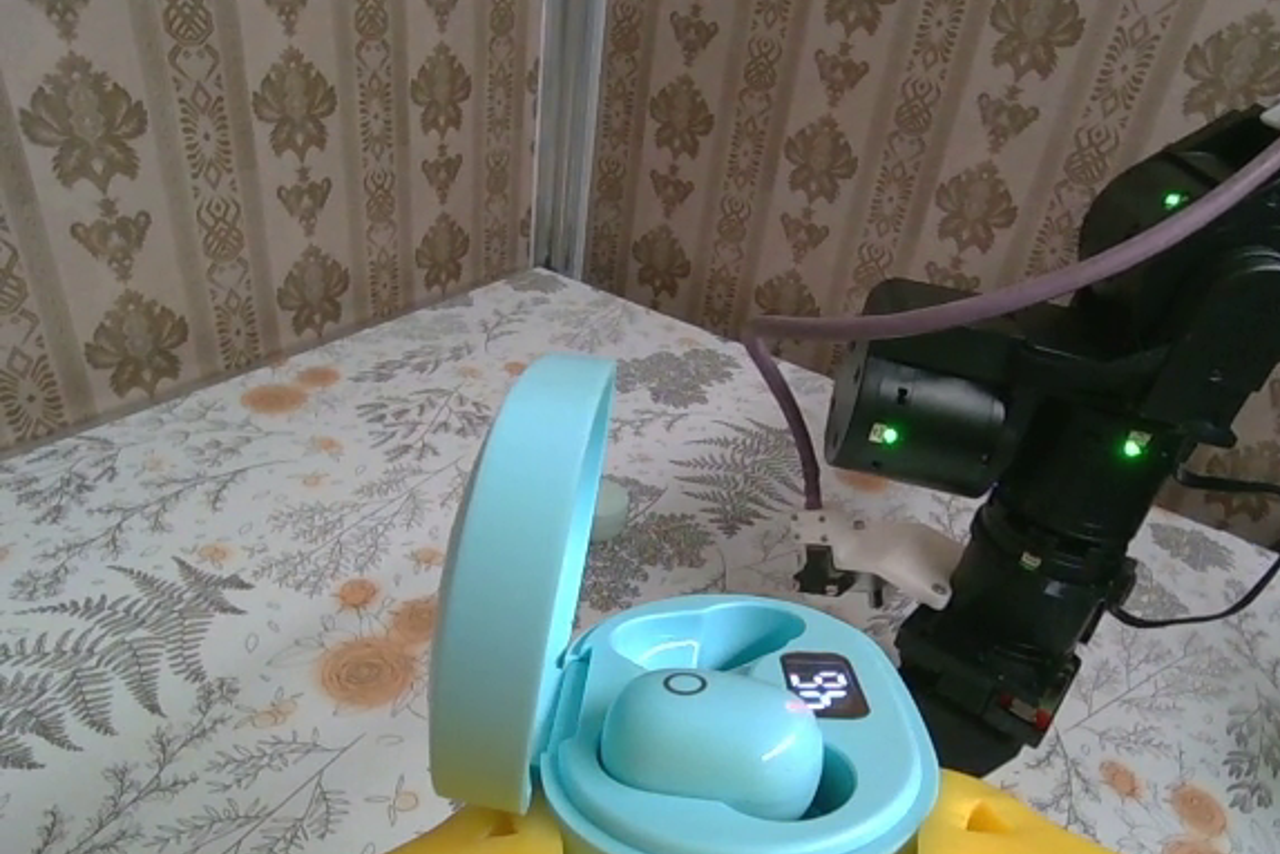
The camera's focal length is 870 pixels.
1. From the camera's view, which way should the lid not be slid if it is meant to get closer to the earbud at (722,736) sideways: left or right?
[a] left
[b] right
[a]
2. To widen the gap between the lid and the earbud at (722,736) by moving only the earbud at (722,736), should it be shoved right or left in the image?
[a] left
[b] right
[b]
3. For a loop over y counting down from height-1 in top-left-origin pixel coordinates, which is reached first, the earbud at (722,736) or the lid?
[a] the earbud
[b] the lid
[a]
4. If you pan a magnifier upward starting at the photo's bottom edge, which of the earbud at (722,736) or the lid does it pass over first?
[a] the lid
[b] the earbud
[b]
